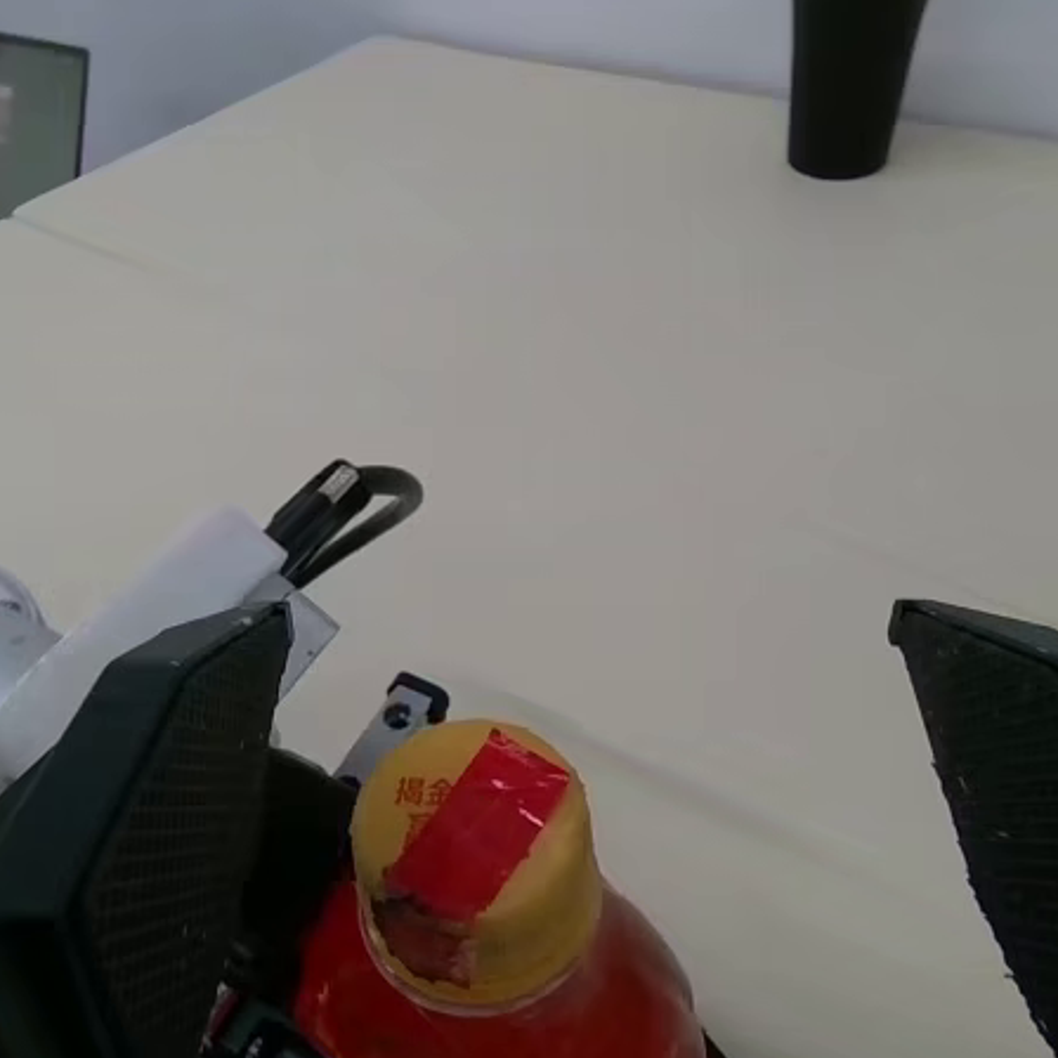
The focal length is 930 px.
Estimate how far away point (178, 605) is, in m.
0.16
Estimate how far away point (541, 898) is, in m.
0.10
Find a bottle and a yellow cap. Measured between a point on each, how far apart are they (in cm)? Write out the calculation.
Bottle: pixel (478, 976), depth ≈ 10.4 cm
Yellow cap: pixel (532, 931), depth ≈ 10.1 cm
Gap in the image plane ≈ 0.9 cm
Depth gap = 10.4 - 10.1 = 0.3 cm
Distance = √(gap in the image plane² + depth gap²) = √(0.9² + 0.3²) = 0.9 cm
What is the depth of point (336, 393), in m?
0.46
